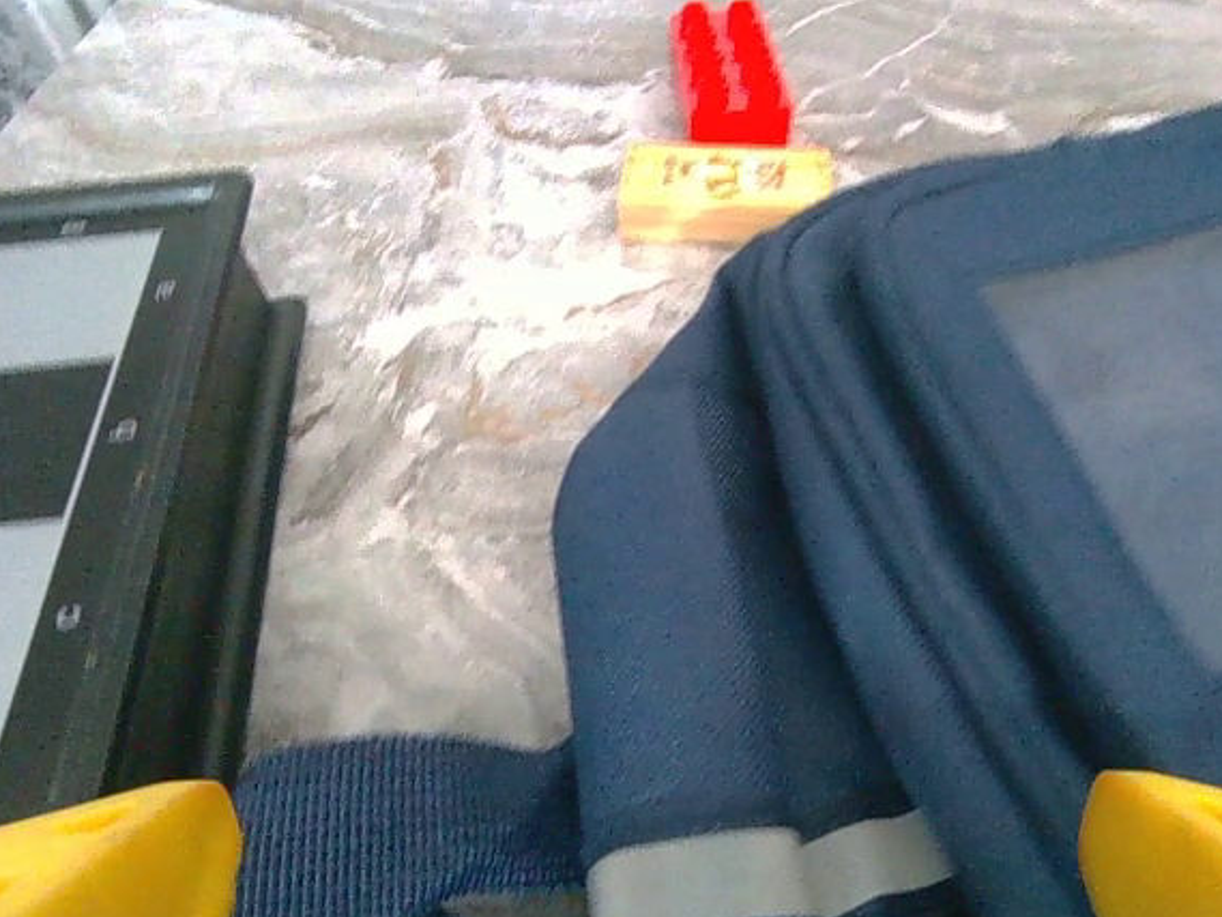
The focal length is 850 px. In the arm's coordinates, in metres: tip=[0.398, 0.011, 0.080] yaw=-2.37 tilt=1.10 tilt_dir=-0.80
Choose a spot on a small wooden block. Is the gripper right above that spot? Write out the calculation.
Small wooden block: pixel (686, 192)
Where the gripper would land: (655, 870)
Offset right in the image ≈ 0.009 m
Offset up in the image ≈ 0.189 m
Image right, in the arm's axes = (cos(yaw), sin(yaw)) = (cos(-2.37), sin(-2.37)) = (-0.717, -0.697)
Image up, in the arm's axes = (-sin(yaw), cos(yaw)) = (0.697, -0.717)
Move = offset right · image right + offset up · image up = 0.009 · (-0.717, -0.697) + 0.189 · (0.697, -0.717) = (0.125, -0.142) m
Goal = tip + move = (0.398, 0.011) + (0.125, -0.142) = (0.523, -0.131) m
Distance to move = √(0.125² + (-0.142)²) = 0.189 m
Lined up (within 0.02 m)? 0.189 ≥ 0.02, so no
